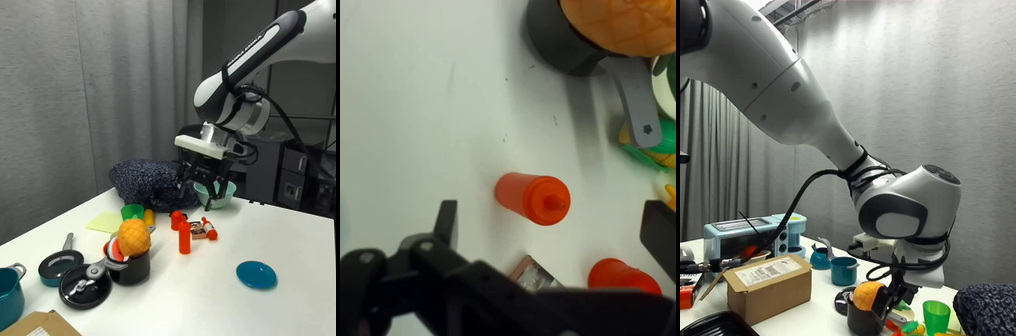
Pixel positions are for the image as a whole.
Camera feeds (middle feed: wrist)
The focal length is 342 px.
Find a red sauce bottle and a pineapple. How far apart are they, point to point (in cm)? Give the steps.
Red sauce bottle: at (524, 197), depth ≈ 24.7 cm
Pineapple: at (634, 23), depth ≈ 21.6 cm
Offset in the image plane ≈ 13.0 cm
Depth offset = 24.7 − 21.6 = 3.1 cm
Total distance = √(offset in the image plane² + depth offset²) = √(13.0² + 3.1²) = 13.4 cm
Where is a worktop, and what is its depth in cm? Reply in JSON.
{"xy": [391, 117], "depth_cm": 30.8}
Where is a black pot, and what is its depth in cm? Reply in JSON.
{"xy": [559, 44], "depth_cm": 29.6}
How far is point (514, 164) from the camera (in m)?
0.324
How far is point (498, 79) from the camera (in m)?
0.324
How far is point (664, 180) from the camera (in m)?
0.348
